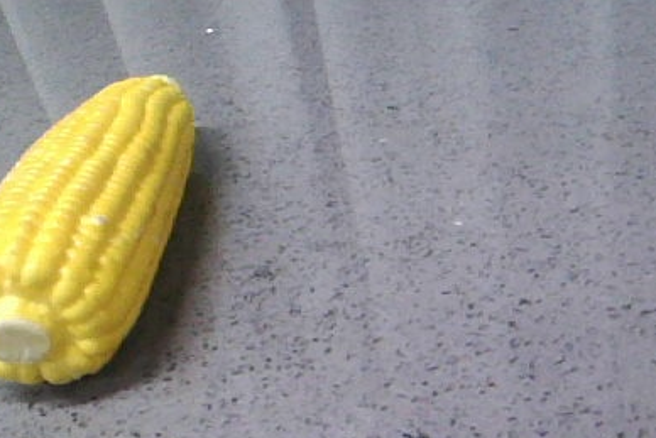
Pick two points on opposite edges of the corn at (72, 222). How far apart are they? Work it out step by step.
Actual size ≈ 4.9 cm
Edge pixels: (6, 179), (152, 276)
Size in pixels = sqrt((152 - 6)^2 + (276 - 179)^2) = 175 px
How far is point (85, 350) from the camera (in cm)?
21.8
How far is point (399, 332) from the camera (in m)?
0.234
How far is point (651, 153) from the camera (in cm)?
30.2
